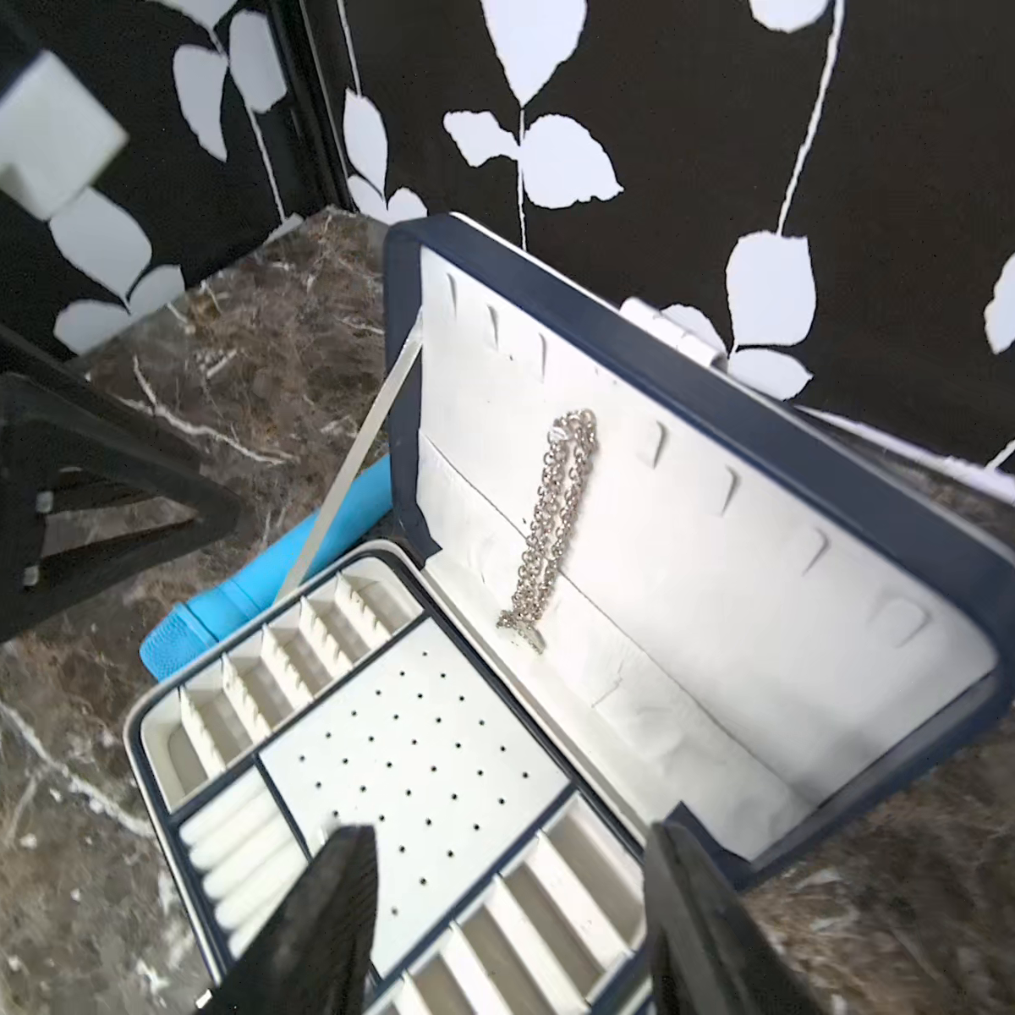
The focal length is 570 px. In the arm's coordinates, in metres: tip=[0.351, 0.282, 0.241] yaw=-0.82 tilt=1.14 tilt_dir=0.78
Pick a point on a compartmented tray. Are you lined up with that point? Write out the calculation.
Compartmented tray: at (343, 716)
Where the gripper would land, going straight down: (533, 939)
Gap right in the picture ≈ -0.088 m
Gap up in the picture ≈ 0.080 m
Picture right, in the arm's axes = (cos(yaw), sin(yaw)) = (cos(-0.82), sin(-0.82)) = (0.682, -0.731)
Picture up, in the arm's axes = (-sin(yaw), cos(yaw)) = (0.731, 0.682)
Move = gap right × picture right + gap up × picture up = -0.088 × (0.682, -0.731) + 0.080 × (0.731, 0.682) = (-0.002, 0.119) m
Target = tip + move = (0.351, 0.282) + (-0.002, 0.119) = (0.349, 0.401) m
Distance to move = √((-0.002)² + 0.119²) = 0.119 m
Lined up (within 0.02 m)? 0.119 ≥ 0.02, so no
